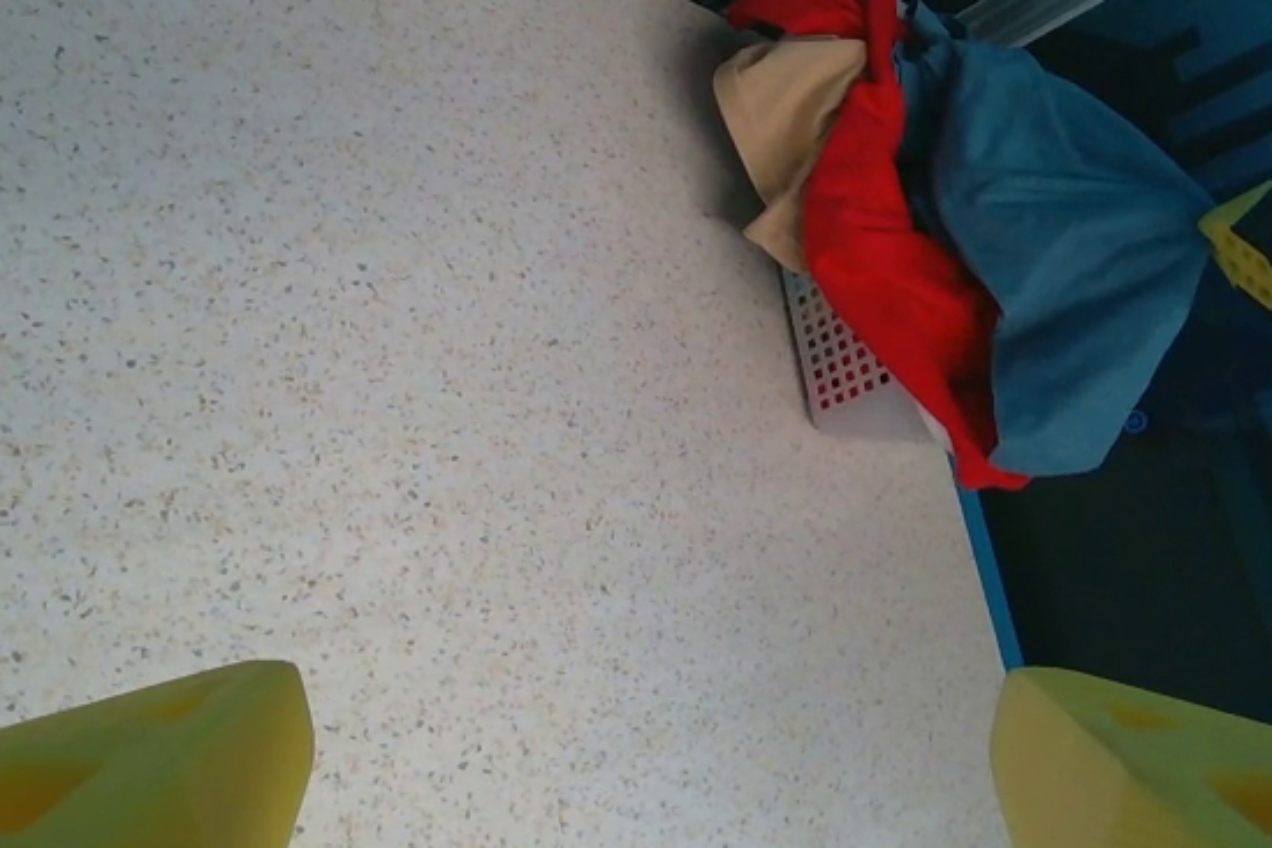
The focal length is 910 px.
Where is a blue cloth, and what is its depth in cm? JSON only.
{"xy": [1066, 212], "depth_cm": 50.1}
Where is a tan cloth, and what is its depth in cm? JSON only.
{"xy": [784, 89], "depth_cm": 55.0}
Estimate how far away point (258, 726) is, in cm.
8.3
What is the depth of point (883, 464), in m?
0.660
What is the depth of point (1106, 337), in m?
0.486
